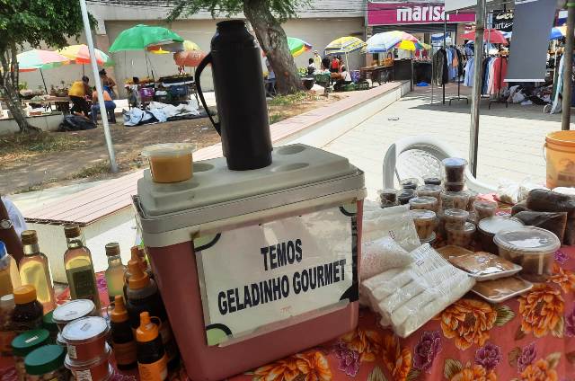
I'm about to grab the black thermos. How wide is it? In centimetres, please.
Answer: 11.3
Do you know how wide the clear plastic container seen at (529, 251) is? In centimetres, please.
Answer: 13.9
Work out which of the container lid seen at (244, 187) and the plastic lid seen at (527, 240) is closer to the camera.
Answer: container lid
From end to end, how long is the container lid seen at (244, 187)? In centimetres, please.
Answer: 38.3
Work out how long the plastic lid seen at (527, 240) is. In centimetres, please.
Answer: 15.2
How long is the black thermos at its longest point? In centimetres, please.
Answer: 26.4
